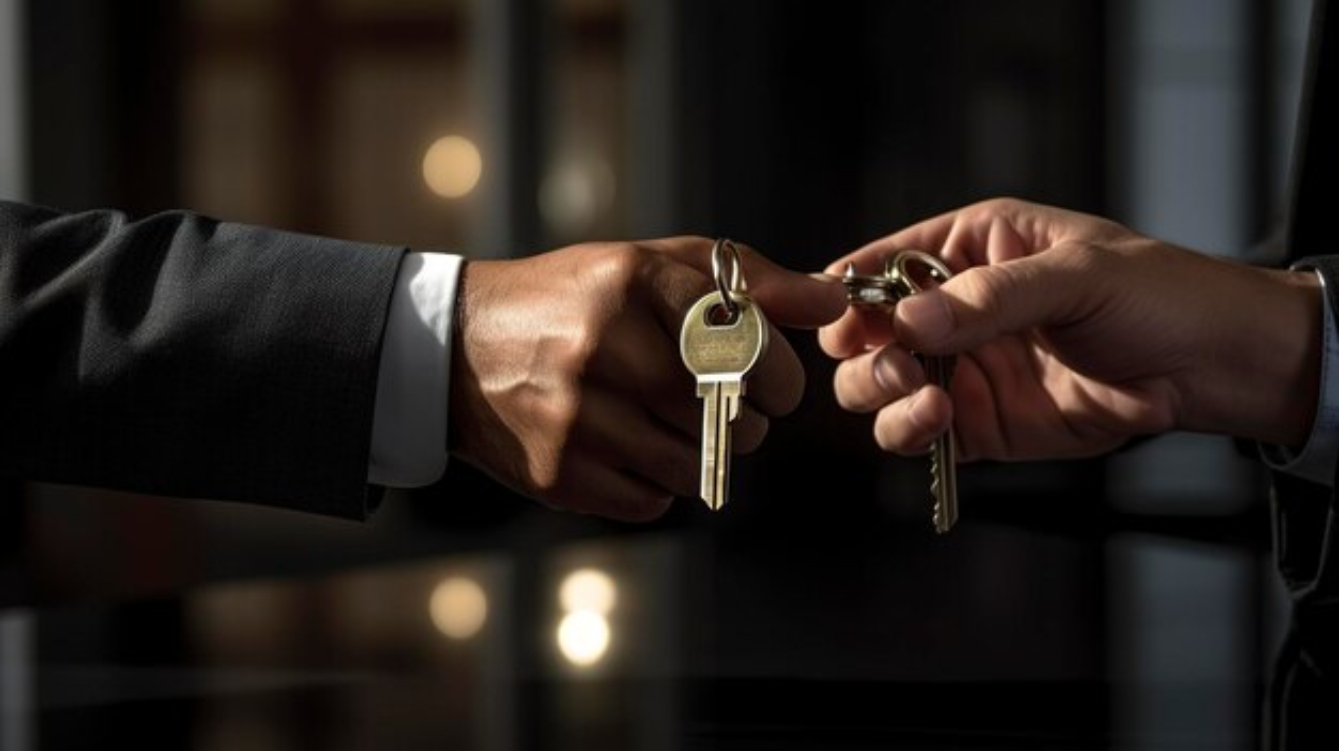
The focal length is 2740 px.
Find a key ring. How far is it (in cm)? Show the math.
Location: (732, 274)
Endpoints: (724, 238), (732, 319)
Span in pixels = sqrt((732 - 724)^2 + (319 - 238)^2) = 81 px
Physical span ≈ 2.7 cm
Distance from the camera = focal length * physical span / span in pixels = 2740 * 2.7 / 81 = 91.3 cm
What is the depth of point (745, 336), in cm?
89.2
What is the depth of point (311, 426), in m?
0.98
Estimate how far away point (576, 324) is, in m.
0.93
